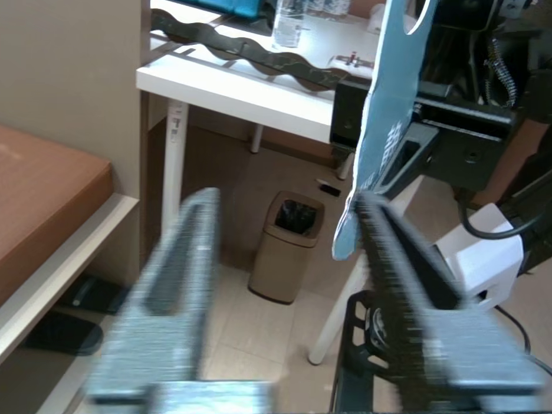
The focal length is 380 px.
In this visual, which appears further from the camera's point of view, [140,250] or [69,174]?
[140,250]

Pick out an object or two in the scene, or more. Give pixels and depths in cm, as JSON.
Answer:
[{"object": "small bin", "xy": [288, 247], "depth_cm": 108.7}, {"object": "white table", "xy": [235, 94], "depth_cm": 65.8}, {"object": "sign", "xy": [388, 108], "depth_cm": 18.1}]

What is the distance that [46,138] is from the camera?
784 millimetres

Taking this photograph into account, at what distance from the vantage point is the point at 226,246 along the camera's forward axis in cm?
135.2

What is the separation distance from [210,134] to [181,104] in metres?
1.205

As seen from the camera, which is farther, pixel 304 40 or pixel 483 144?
pixel 304 40

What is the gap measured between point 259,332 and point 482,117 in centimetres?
99.2

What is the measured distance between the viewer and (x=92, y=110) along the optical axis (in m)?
0.725

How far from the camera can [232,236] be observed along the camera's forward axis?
1.390 m

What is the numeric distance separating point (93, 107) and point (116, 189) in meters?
0.184

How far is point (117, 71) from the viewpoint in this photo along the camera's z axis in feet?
2.202

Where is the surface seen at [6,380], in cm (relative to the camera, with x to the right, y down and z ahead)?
(-58.3, 37.4, 77.8)

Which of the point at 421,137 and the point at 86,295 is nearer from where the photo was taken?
the point at 421,137

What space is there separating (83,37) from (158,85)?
0.503 feet

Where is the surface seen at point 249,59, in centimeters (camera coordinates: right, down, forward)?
(-5.1, -27.4, 71.8)

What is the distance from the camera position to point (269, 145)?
1925 mm

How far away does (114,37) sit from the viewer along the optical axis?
0.639m

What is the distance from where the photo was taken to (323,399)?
3.328 ft
